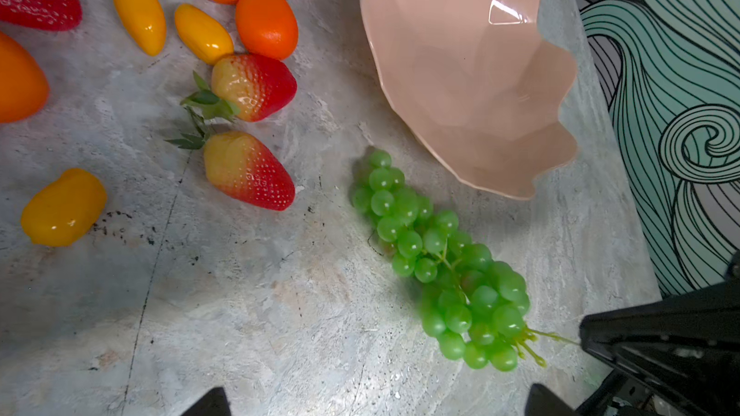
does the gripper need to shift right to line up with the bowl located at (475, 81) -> yes
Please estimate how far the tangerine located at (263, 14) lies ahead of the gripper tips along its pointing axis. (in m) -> Counting only the direction the gripper points, the tangerine located at (263, 14) is ahead of the jaw tips by 0.184 meters.
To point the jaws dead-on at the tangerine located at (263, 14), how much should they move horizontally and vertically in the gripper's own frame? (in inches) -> The in-plane displacement from the gripper axis to the tangerine located at (263, 14) amounts to 3.1 inches to the left and 4.3 inches up.
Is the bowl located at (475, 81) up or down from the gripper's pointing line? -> In the gripper frame, pointing straight at the bowl located at (475, 81) requires the gripper to move up.
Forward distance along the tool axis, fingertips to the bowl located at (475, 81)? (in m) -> Along where the gripper points, the separation between its tips and the bowl located at (475, 81) is 0.312 meters.
